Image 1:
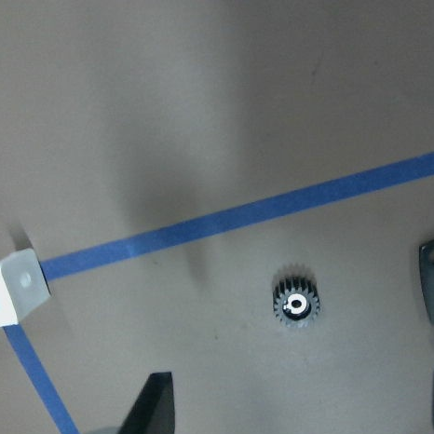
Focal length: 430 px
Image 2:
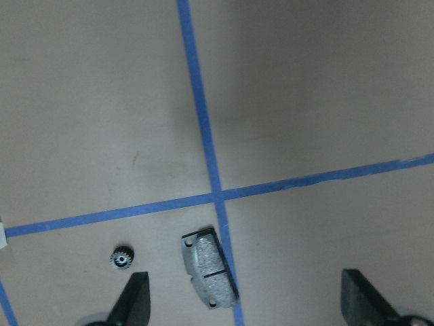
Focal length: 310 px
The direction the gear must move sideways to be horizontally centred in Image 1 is left.
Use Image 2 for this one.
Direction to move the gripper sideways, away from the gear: right.
